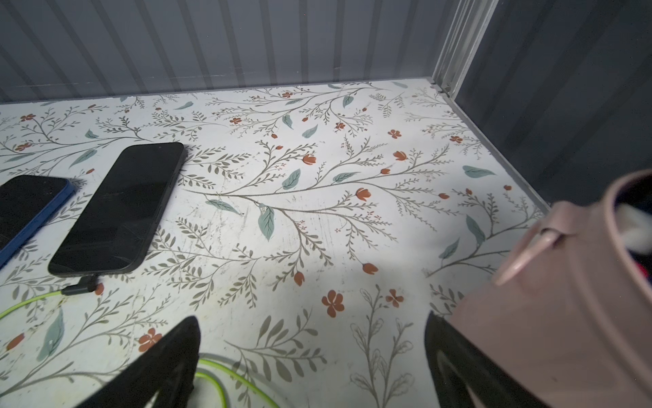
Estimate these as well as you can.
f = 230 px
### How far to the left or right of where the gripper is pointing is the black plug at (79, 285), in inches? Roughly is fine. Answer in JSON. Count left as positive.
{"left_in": 7}

